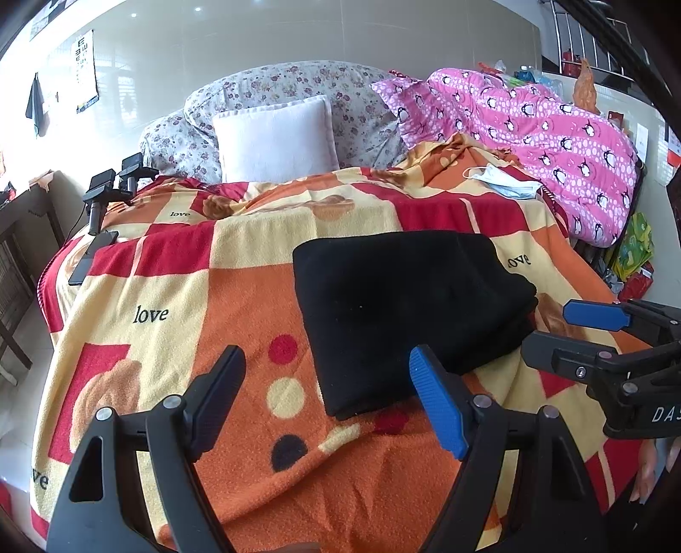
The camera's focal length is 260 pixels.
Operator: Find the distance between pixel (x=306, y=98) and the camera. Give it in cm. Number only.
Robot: 76.3
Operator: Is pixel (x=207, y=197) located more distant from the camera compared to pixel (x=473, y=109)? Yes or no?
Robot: no
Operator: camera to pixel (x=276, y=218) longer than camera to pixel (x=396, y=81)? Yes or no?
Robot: no
